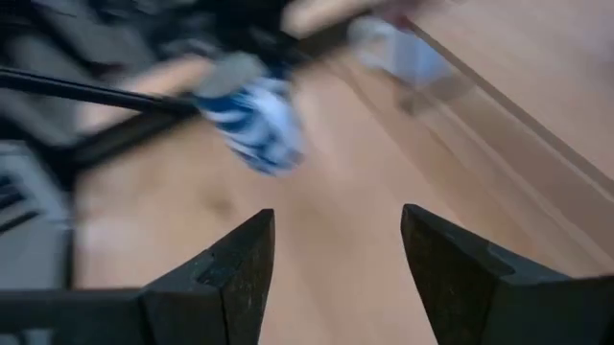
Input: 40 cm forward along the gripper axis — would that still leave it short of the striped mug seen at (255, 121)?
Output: no
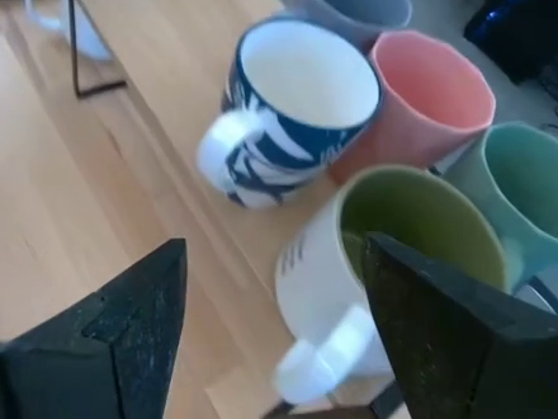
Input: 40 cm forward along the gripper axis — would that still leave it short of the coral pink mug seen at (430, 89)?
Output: no
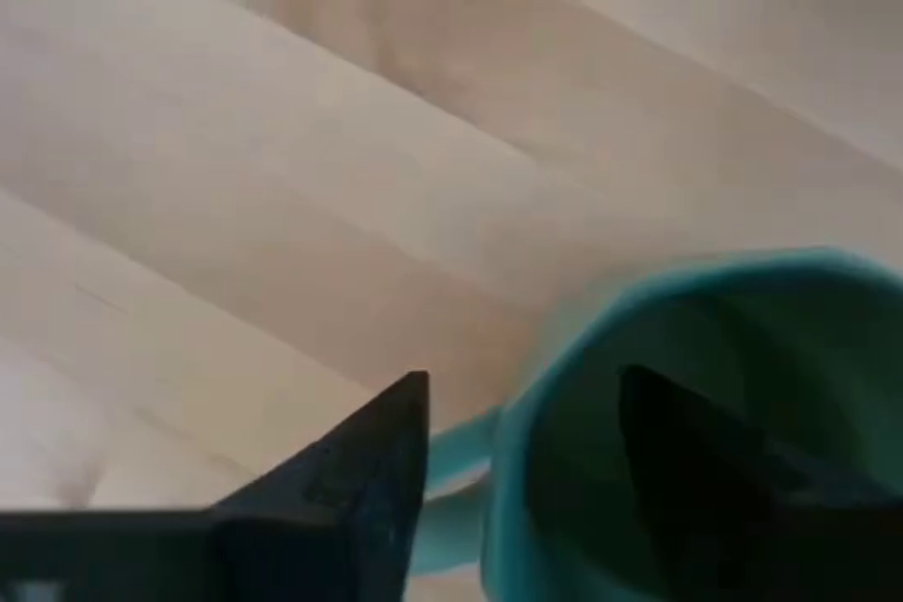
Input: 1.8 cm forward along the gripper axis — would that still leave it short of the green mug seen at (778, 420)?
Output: yes
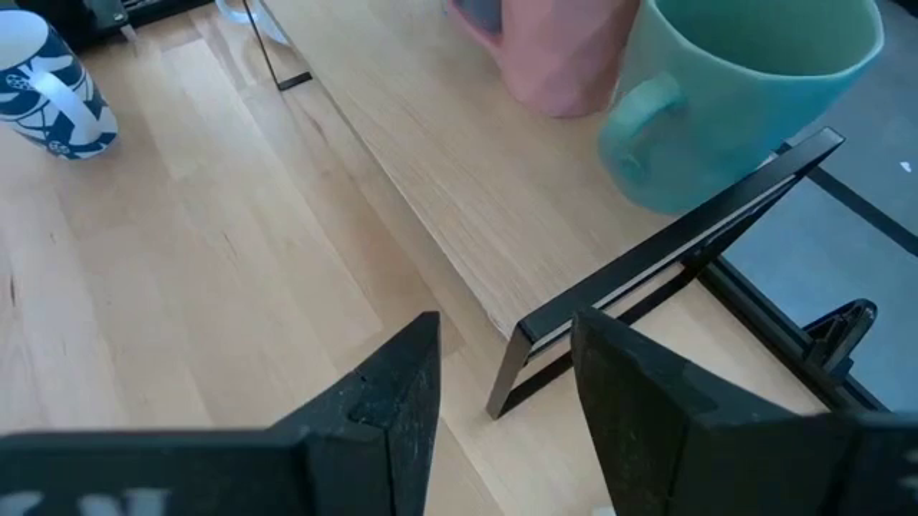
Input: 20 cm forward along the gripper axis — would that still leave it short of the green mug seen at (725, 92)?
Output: no
